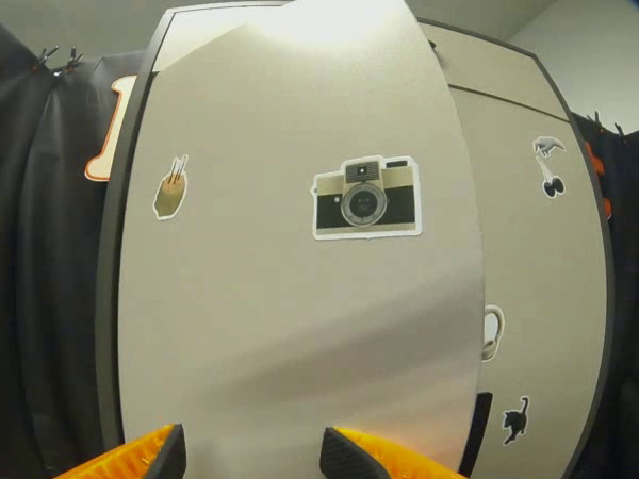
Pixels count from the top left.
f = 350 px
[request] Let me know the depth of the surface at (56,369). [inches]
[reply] 18.5
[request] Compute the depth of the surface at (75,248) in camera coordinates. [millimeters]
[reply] 540
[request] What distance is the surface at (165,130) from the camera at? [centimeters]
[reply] 23.6
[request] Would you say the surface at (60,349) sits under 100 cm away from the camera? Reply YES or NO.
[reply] YES
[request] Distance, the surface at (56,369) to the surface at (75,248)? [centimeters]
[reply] 28.3
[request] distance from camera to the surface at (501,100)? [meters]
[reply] 0.315
